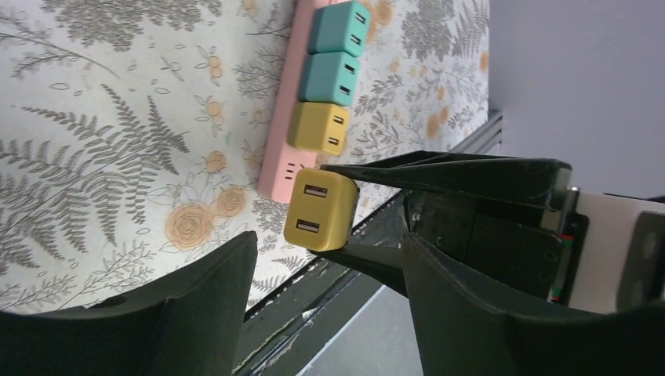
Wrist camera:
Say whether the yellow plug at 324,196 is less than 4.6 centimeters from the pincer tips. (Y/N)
Y

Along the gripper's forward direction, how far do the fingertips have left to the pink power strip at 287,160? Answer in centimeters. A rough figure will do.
approximately 14 centimeters

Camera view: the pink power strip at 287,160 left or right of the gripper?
left

